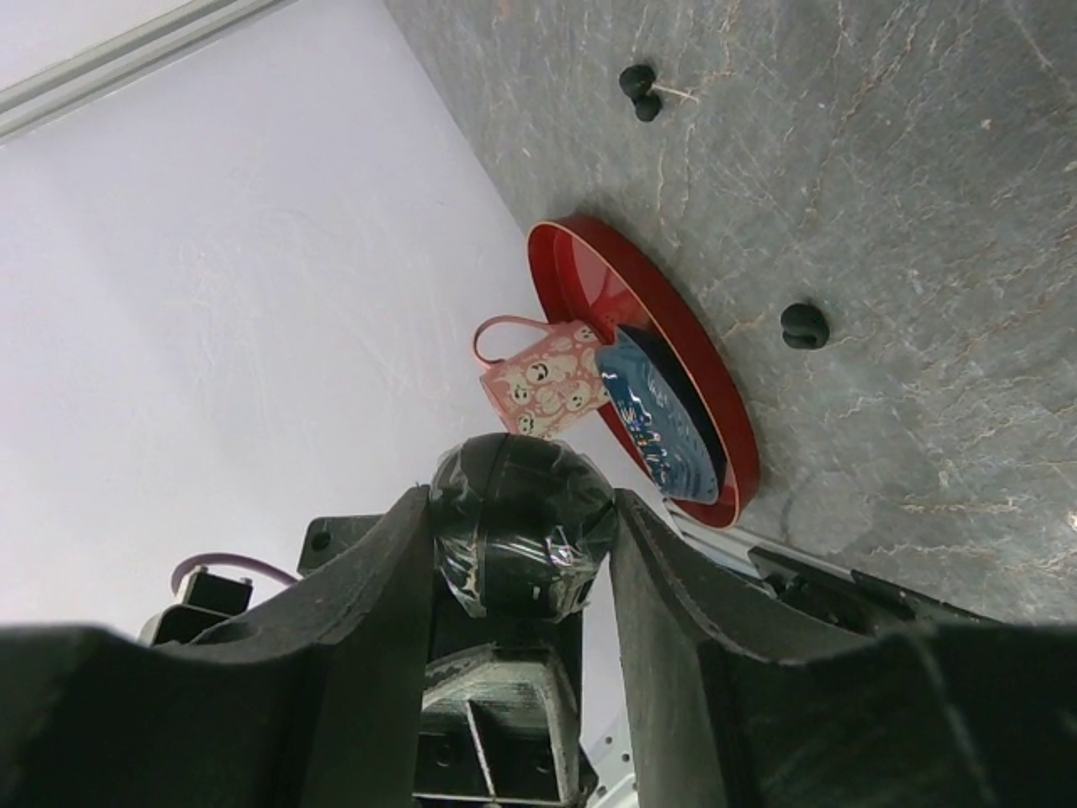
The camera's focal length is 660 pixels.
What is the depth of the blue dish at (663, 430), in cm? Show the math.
Actual size ≈ 15.6 cm
Edges: (617, 327), (709, 502)
Size in the image = sqrt((709 - 617)^2 + (502 - 327)^2) = 198 px
Depth = focal length * actual size / size in the image = 660 * 15.6 / 198 = 52.0 cm
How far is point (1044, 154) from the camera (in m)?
0.18
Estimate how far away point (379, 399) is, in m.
0.74
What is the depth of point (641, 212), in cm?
41.7
